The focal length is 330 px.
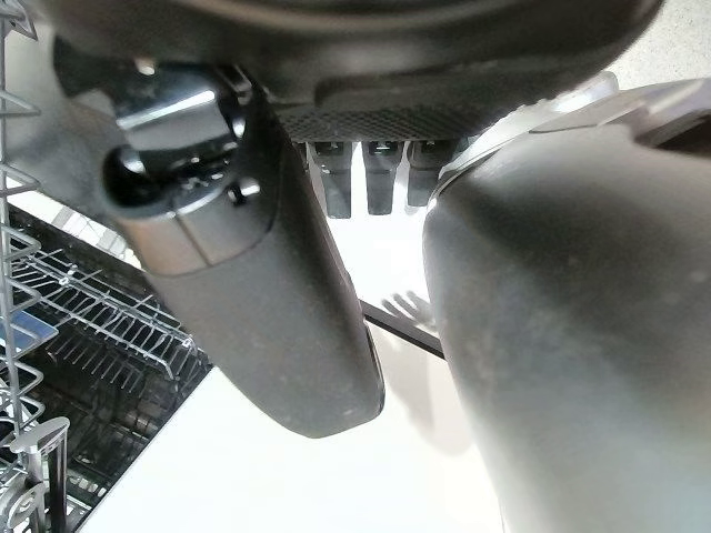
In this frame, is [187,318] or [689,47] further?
[689,47]

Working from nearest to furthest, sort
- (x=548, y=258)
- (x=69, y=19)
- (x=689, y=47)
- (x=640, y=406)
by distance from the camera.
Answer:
(x=69, y=19)
(x=640, y=406)
(x=548, y=258)
(x=689, y=47)

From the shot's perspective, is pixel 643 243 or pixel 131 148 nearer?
pixel 131 148

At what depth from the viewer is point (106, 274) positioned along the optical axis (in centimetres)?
70.4

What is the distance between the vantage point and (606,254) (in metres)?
0.085

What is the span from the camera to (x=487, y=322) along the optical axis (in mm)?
85

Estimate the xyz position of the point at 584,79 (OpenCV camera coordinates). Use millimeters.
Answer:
(41, -36, 60)

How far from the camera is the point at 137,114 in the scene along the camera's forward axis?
4.7 centimetres

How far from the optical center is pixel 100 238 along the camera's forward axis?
0.687m

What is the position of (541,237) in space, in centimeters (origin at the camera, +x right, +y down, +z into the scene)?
(5.5, -1.2, 9.9)

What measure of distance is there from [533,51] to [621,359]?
0.061 metres

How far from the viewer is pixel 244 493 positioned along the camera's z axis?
35.4 centimetres

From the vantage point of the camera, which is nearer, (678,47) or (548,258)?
(548,258)

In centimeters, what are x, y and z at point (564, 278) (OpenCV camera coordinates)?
(5.4, 0.0, 8.7)

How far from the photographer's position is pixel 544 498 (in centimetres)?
6.1

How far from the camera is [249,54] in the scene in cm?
4.6

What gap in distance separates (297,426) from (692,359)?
8.6cm

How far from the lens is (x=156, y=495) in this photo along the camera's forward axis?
319mm

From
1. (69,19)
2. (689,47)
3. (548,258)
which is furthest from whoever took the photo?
(689,47)

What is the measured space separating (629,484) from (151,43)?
3.90 inches

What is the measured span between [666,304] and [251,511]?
395 millimetres

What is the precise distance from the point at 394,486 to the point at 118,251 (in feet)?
2.211
